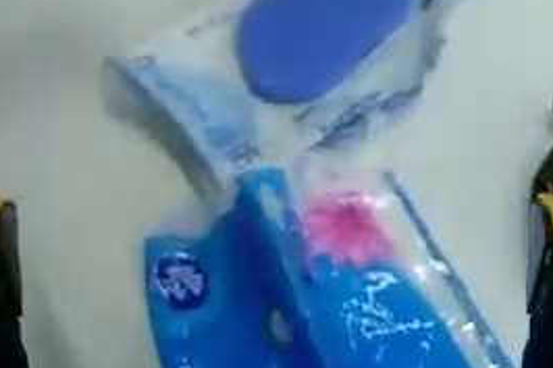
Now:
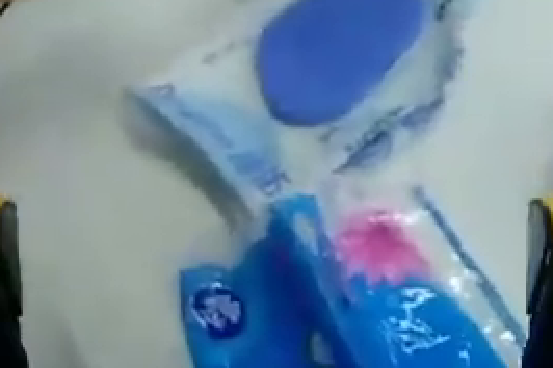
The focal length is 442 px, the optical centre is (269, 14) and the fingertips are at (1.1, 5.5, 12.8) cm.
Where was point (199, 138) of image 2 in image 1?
[175, 109]
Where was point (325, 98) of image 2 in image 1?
[303, 78]
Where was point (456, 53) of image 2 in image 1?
[438, 42]
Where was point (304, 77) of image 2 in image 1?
[284, 56]
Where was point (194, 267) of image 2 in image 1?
[159, 235]
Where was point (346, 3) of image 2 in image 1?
out of view
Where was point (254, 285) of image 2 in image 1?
[219, 258]
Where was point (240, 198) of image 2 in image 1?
[210, 169]
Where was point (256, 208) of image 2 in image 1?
[225, 180]
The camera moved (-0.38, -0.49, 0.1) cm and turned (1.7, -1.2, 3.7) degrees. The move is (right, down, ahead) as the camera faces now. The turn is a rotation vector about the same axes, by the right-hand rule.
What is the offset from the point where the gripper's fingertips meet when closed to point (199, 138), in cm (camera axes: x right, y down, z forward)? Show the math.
Same point in image 1: (175, 109)
Lens distortion: too large to triangulate
Depth: about 18.4 cm
Right of the camera: about -3.0 cm
Down from the camera: about 5.4 cm
Offset = (right, down, depth) - fingertips = (-3.0, 5.4, 18.4) - (1.1, 5.5, 12.8) = (-4.1, -0.1, 5.6) cm
Between the fingers? no
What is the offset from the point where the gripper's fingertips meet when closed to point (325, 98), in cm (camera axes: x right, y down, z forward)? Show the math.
Same point in image 1: (303, 78)
Lens distortion: small
Without the rotation = (303, 78) rotated by (-1.7, 1.2, -3.7) degrees = (317, 89)
Parallax in y = 89 - 98 = -9 px, too small to triangulate
Depth: about 20.8 cm
Right of the camera: about 2.7 cm
Down from the camera: about 4.1 cm
Offset = (right, down, depth) - fingertips = (2.7, 4.1, 20.8) - (1.1, 5.5, 12.8) = (1.6, -1.4, 8.0) cm
Between the fingers? no
